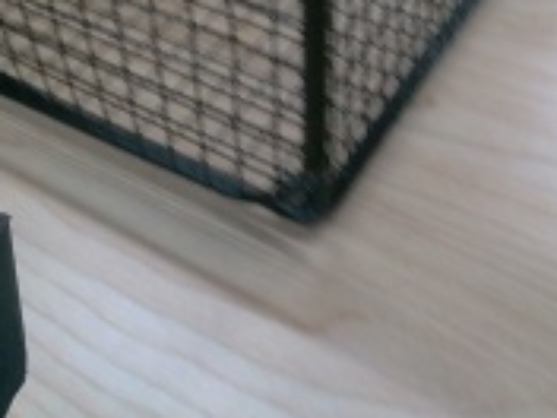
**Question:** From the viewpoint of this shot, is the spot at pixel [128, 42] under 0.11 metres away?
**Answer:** No.

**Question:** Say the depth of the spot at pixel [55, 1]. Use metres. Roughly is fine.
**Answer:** 0.30 metres.

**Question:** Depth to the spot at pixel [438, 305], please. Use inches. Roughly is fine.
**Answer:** 8 inches.

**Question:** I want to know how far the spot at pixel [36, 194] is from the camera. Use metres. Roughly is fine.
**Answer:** 0.24 metres.

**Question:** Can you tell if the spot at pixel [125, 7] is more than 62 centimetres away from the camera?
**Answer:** No.

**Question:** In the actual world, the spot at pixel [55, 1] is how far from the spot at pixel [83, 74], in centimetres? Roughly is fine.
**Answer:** 5 centimetres.

